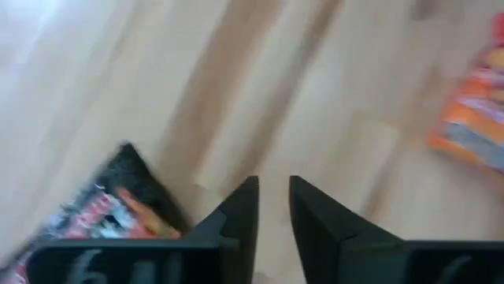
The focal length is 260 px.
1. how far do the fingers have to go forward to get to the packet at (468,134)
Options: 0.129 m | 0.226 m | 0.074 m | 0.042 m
0.074 m
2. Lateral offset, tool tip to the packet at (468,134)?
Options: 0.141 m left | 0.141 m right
0.141 m right
